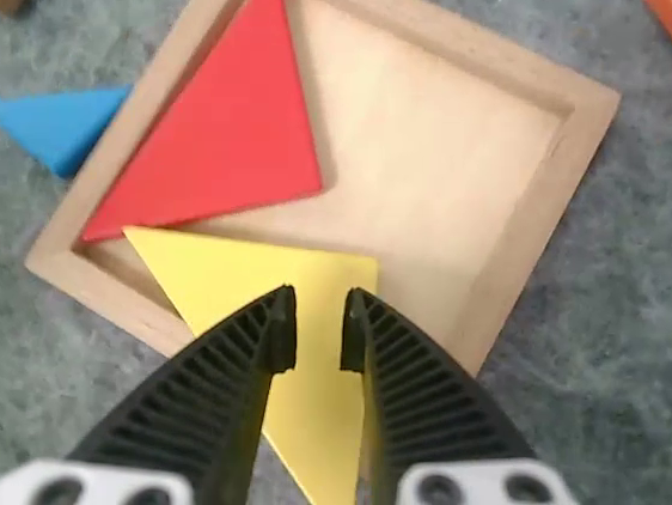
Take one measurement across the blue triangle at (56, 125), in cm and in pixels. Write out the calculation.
True span ≈ 2.5 cm
Endpoints: (53, 93), (61, 177)
Span in the image = √((61 − 53)² + (177 − 93)²) = 84 px
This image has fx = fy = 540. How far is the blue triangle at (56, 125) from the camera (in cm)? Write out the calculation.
Depth = focal length × true span / span in the image = 540 × 2.5 / 84 = 16.1 cm
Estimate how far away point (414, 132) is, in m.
0.157
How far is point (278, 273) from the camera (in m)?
0.142
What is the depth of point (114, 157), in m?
0.154
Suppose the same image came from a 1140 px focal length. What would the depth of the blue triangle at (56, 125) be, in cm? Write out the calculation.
Depth = focal length × true span / span in the image = 1140 × 2.5 / 84 = 33.9 cm
